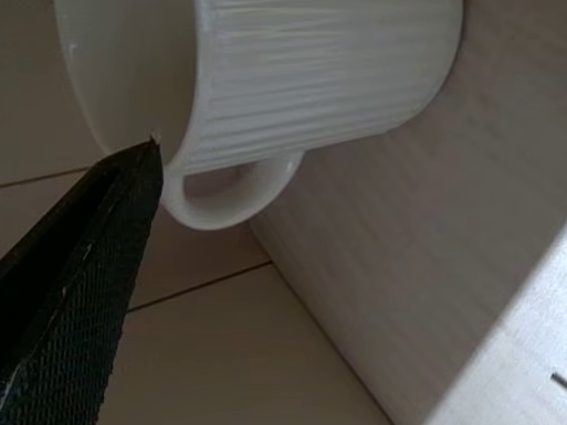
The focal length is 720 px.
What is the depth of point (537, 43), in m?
0.208
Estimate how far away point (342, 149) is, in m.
0.284
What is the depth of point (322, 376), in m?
0.305
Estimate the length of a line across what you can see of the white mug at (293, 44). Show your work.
True size ≈ 12.0 cm
Endpoints: (55, 17), (452, 63)
Apparent size = √((452 - 55)² + (63 - 17)²) = 400 px
